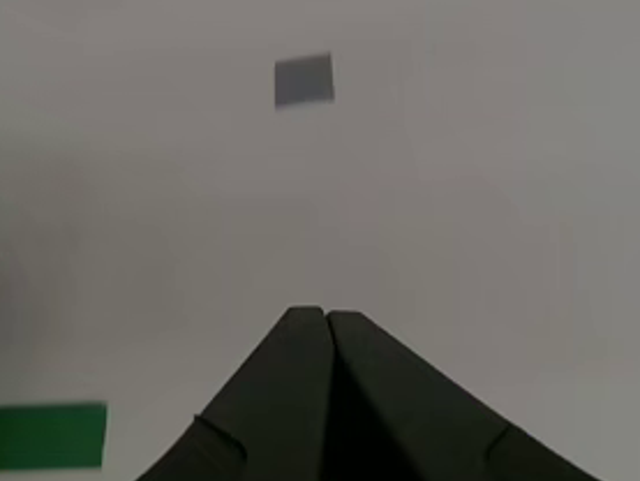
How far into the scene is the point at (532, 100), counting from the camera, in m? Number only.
0.42

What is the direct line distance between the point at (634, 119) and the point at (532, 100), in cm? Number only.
4

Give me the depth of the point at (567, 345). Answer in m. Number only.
0.37

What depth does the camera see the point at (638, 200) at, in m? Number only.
0.40

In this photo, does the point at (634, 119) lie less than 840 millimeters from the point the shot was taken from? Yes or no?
Yes

